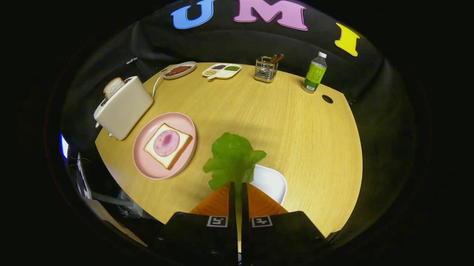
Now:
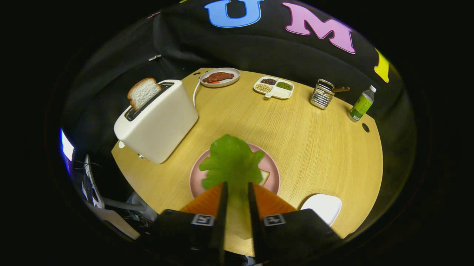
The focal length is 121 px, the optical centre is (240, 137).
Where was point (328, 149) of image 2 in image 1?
[265, 117]
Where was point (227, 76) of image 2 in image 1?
[184, 68]
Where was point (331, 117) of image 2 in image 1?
[280, 90]
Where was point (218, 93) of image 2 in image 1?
[174, 82]
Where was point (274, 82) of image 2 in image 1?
[224, 66]
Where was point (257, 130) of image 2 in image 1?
[193, 106]
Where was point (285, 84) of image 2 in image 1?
[234, 67]
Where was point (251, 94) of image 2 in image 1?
[199, 80]
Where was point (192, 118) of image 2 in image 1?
[147, 103]
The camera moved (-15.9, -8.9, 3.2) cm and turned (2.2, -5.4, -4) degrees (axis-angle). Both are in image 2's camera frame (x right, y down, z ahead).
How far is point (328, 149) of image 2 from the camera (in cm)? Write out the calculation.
Same point in image 1: (265, 117)
Lens distortion: too large to triangulate
Depth ≈ 29.1 cm
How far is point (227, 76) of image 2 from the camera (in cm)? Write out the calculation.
Same point in image 1: (184, 68)
Lens distortion: too large to triangulate
Depth ≈ 51.6 cm
